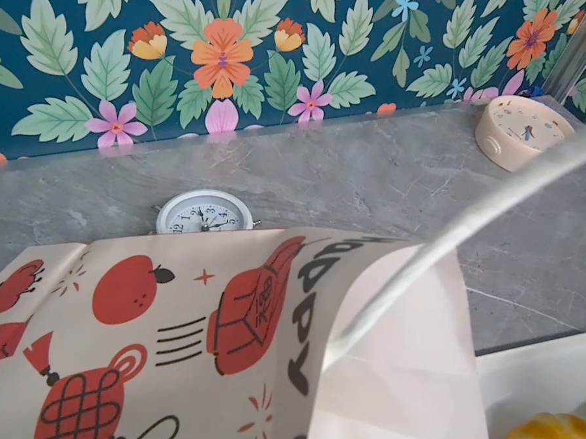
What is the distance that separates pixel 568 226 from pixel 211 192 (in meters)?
0.429

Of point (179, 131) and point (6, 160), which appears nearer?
point (6, 160)

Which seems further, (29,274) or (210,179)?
(210,179)

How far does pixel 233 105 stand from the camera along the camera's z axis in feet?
1.806

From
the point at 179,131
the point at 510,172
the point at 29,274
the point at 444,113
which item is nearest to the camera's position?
the point at 29,274

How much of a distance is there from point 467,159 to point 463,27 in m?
0.177

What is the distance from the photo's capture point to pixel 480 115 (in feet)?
2.176

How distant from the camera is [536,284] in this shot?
45.3 cm

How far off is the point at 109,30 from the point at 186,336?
374 millimetres

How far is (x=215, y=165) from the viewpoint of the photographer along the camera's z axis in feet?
1.625

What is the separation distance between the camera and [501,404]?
1.145ft

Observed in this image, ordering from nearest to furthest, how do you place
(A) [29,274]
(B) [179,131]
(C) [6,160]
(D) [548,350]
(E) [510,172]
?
(A) [29,274] < (D) [548,350] < (C) [6,160] < (B) [179,131] < (E) [510,172]

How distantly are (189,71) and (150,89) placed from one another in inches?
1.82

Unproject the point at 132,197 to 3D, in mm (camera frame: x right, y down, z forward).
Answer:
(-162, -19, 447)

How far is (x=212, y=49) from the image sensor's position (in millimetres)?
497

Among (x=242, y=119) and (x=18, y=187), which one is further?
(x=242, y=119)

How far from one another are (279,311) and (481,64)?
66.8cm

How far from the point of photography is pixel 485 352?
38.5cm

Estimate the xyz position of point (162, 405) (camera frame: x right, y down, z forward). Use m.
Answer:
(-0.045, 0.060, 0.145)

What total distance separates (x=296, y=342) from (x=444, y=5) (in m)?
0.584

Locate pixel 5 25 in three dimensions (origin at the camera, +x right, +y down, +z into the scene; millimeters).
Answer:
(-253, -158, 407)

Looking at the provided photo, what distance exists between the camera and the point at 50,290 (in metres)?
0.249

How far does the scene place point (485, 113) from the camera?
61.0 centimetres
